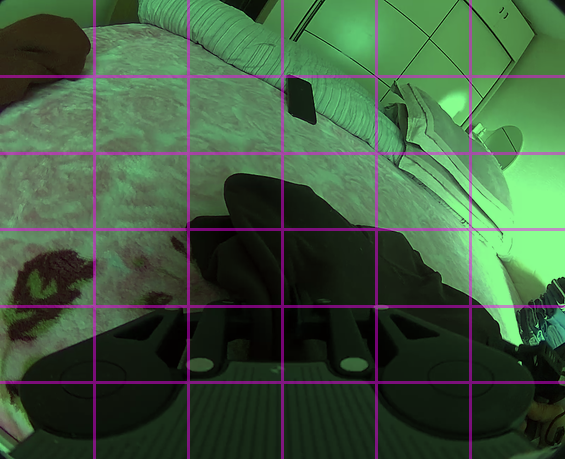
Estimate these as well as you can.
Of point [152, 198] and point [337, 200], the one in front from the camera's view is point [152, 198].
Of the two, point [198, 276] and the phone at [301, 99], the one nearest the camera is point [198, 276].
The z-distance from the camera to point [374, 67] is 187.3 cm.
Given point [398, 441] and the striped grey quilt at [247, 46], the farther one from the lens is the striped grey quilt at [247, 46].
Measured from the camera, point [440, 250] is 57.0 cm away.
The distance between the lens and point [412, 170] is 82.1 cm.
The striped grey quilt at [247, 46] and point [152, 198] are 61.1 cm apart.
